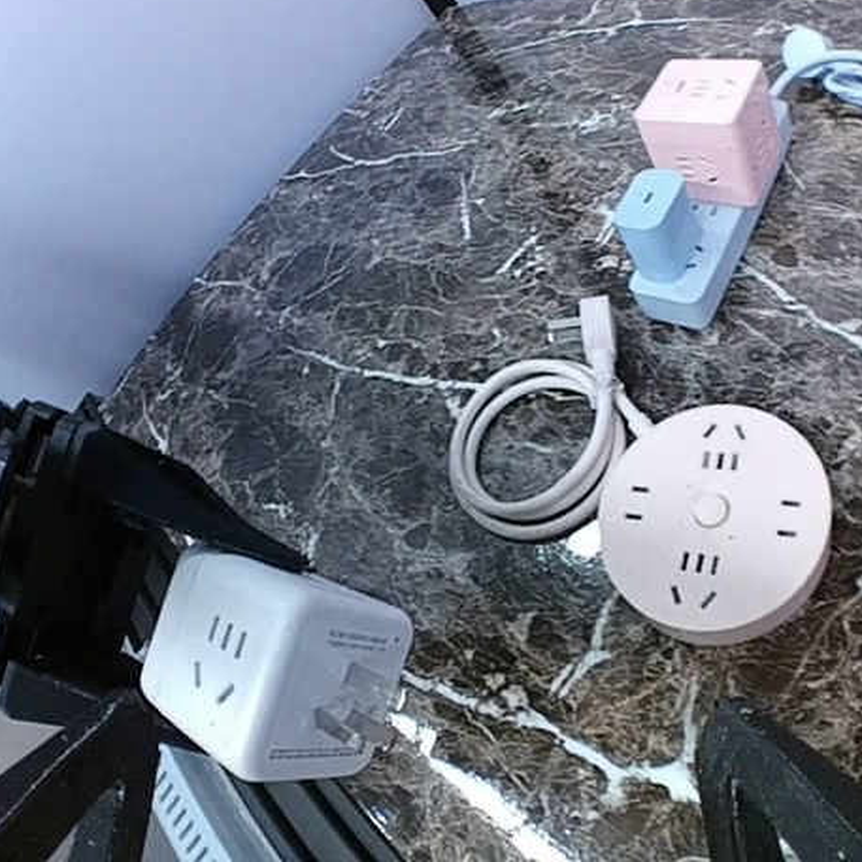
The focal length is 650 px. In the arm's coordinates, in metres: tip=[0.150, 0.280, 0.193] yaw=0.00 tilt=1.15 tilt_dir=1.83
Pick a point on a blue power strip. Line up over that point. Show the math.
Blue power strip: pixel (685, 244)
Going straight down, the gripper lands at: (665, 772)
Gap right in the picture ≈ 0.068 m
Gap up in the picture ≈ 0.237 m
Picture right, in the arm's axes = (cos(yaw), sin(yaw)) = (cos(0.00), sin(0.00)) = (1.000, 0.000)
Picture up, in the arm's axes = (-sin(yaw), cos(yaw)) = (0.000, 1.000)
Move = gap right · picture right + gap up · picture up = 0.068 · (1.000, 0.000) + 0.237 · (0.000, 1.000) = (0.068, 0.237) m
New position = tip + move = (0.150, 0.280) + (0.068, 0.237) = (0.218, 0.517) m
Distance to move = √(0.068² + 0.237²) = 0.247 m
Lined up already (within 0.02 m)? 0.247 ≥ 0.02, so no
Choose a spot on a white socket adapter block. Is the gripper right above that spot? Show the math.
White socket adapter block: pixel (715, 504)
Going straight down, the gripper lands at: (665, 772)
Gap right in the picture ≈ 0.043 m
Gap up in the picture ≈ 0.100 m
Picture right, in the arm's axes = (cos(yaw), sin(yaw)) = (cos(0.00), sin(0.00)) = (1.000, 0.000)
Picture up, in the arm's axes = (-sin(yaw), cos(yaw)) = (0.000, 1.000)
Move = gap right · picture right + gap up · picture up = 0.043 · (1.000, 0.000) + 0.100 · (0.000, 1.000) = (0.043, 0.100) m
New position = tip + move = (0.150, 0.280) + (0.043, 0.100) = (0.193, 0.380) m
Distance to move = √(0.043² + 0.100²) = 0.109 m
Lined up (within 0.02 m)? 0.109 ≥ 0.02, so no
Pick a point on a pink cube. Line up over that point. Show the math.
Pink cube: pixel (706, 116)
Going straight down, the gripper lands at: (665, 772)
Gap right in the picture ≈ 0.103 m
Gap up in the picture ≈ 0.269 m
Picture right, in the arm's axes = (cos(yaw), sin(yaw)) = (cos(0.00), sin(0.00)) = (1.000, 0.000)
Picture up, in the arm's axes = (-sin(yaw), cos(yaw)) = (0.000, 1.000)
Move = gap right · picture right + gap up · picture up = 0.103 · (1.000, 0.000) + 0.269 · (0.000, 1.000) = (0.103, 0.269) m
New position = tip + move = (0.150, 0.280) + (0.103, 0.269) = (0.253, 0.549) m
Distance to move = √(0.103² + 0.269²) = 0.288 m
Lined up already (within 0.02 m)? 0.288 ≥ 0.02, so no
